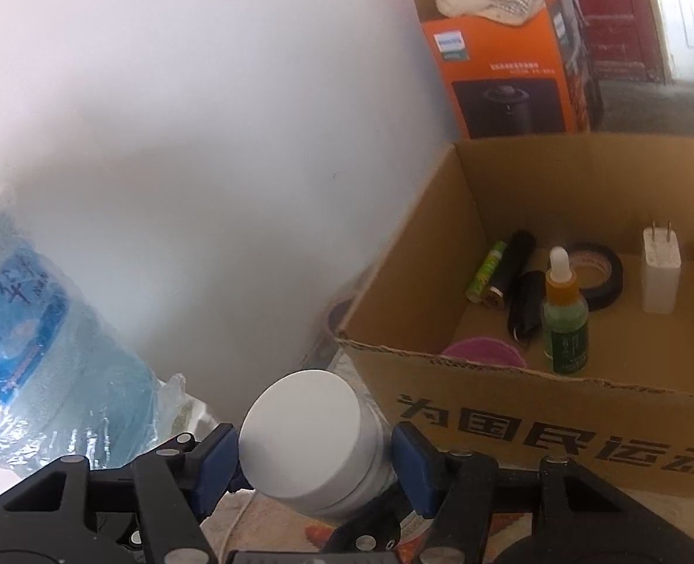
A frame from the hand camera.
What's the z-distance of the surface at (263,27) from the camera?
Answer: I'd say 33.0 in.
What's the z-distance of the white wall at (172,103) from the camera?
Answer: I'd say 28.1 in.
What's the z-distance of the surface at (320,177) from the camera?
Answer: I'd say 40.3 in.
What's the z-distance of the surface at (50,347) from the camera?
Answer: I'd say 15.1 in.
What's the z-distance of the surface at (173,287) from the camera?
Answer: I'd say 30.4 in.
What's the z-distance of the surface at (378,4) from the camera?
Answer: I'd say 43.6 in.
is the surface at (518,188) closer than 30 in to the camera
Answer: yes
In this image, is the surface at (227,213) over 20 in away from the camera?
Answer: yes
